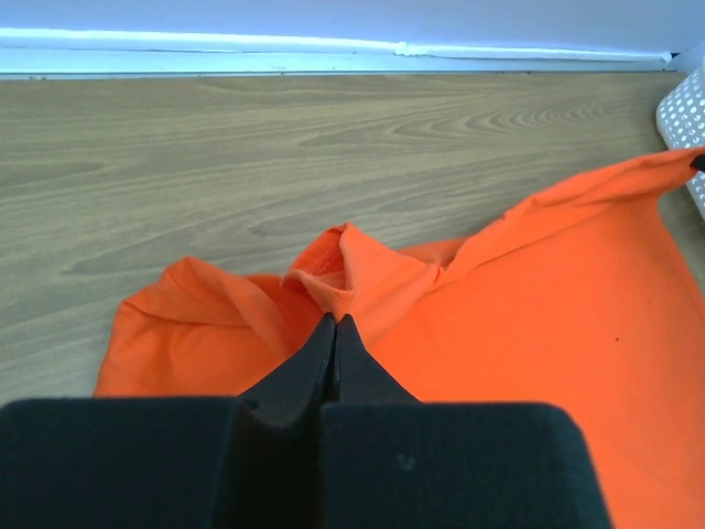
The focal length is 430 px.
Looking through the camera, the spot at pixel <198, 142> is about 33 cm away.
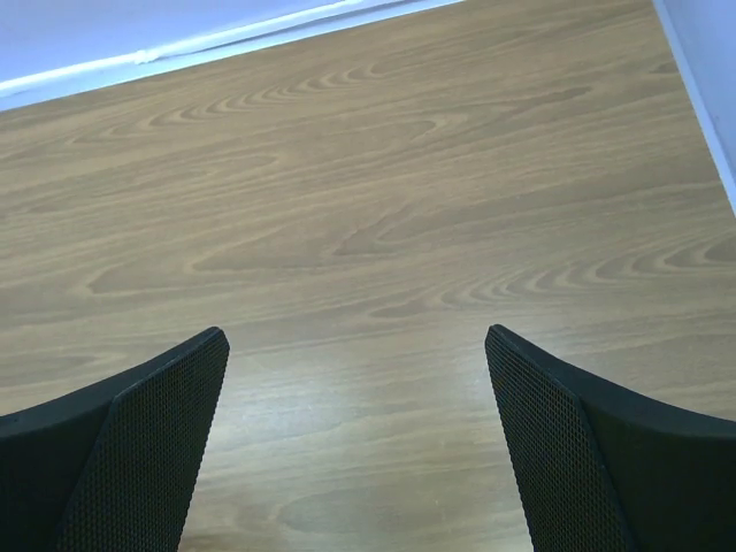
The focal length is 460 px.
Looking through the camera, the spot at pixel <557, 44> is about 41 cm away.
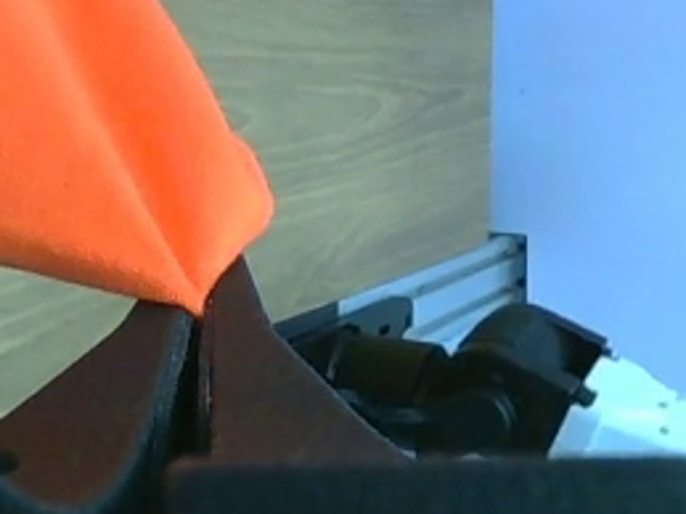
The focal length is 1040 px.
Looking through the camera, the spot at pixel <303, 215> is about 59 cm away.
